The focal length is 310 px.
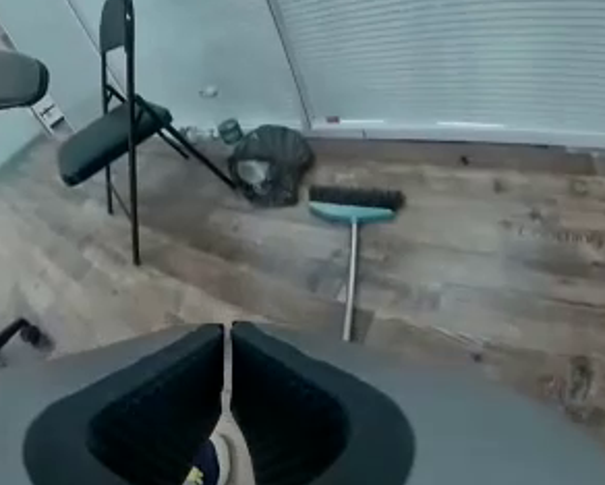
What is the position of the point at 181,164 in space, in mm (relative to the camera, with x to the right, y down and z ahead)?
(-570, -358, 1371)

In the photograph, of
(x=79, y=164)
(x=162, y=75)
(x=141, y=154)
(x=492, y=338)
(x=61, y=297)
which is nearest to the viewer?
(x=492, y=338)

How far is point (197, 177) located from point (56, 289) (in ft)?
2.459

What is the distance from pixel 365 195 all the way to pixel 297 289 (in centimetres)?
33.5

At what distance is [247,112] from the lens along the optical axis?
1.254m

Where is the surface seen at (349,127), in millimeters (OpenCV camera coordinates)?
(185, -419, 1127)

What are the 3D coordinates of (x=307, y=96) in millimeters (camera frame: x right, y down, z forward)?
(34, -535, 1087)

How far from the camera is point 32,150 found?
241.9cm

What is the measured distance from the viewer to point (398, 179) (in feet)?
3.192

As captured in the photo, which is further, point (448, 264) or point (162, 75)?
point (162, 75)

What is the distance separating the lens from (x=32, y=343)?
0.878 metres

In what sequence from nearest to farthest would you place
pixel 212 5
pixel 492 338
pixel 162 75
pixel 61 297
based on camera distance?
1. pixel 492 338
2. pixel 212 5
3. pixel 61 297
4. pixel 162 75

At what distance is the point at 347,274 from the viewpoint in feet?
2.669

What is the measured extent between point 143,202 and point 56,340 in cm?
66.7

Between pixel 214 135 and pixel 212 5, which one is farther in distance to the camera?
pixel 214 135

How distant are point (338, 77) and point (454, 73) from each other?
372 mm

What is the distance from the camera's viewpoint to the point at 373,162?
104.7 centimetres

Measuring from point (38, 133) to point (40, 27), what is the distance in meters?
1.807

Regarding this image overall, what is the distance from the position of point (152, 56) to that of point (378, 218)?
1.215 m

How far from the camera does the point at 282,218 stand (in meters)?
0.994

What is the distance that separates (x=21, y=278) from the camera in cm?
111.6

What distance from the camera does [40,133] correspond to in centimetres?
253.0

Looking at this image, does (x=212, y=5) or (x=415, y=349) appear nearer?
(x=415, y=349)
